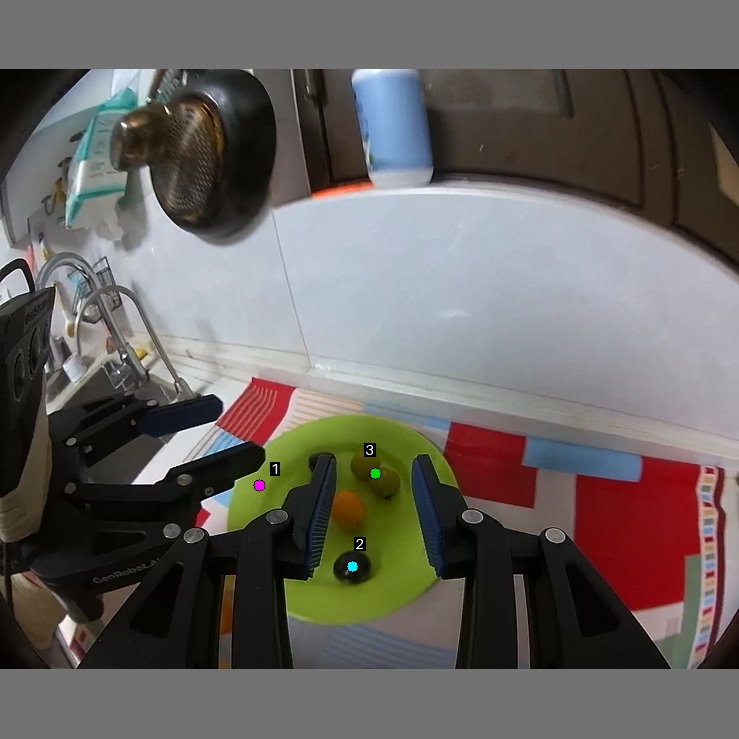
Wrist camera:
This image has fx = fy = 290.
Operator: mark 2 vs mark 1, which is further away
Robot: Mark 1
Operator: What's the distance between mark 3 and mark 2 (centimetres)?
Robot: 9.0 centimetres
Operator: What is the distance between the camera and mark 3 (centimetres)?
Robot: 25.1 centimetres
